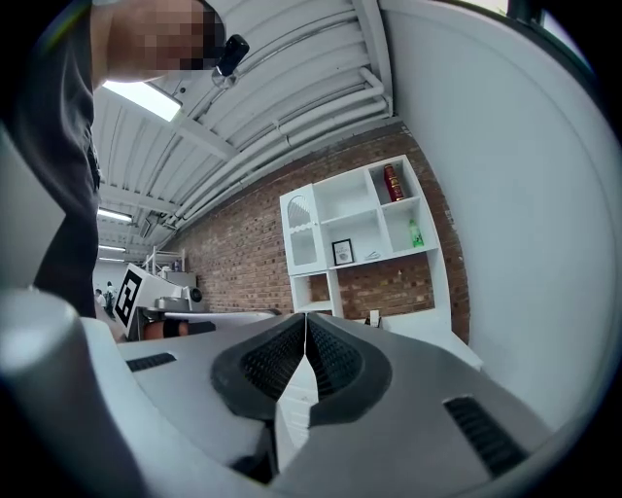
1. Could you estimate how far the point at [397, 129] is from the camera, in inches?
I'd say 44.5 in.
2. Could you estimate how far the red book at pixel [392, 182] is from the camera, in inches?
I'd say 33.1 in.
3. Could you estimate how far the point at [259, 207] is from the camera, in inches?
I'd say 68.3 in.
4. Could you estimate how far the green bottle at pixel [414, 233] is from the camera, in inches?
I'd say 35.6 in.
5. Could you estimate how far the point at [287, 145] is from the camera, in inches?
I'd say 52.1 in.
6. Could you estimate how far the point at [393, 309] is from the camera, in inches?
I'd say 39.4 in.
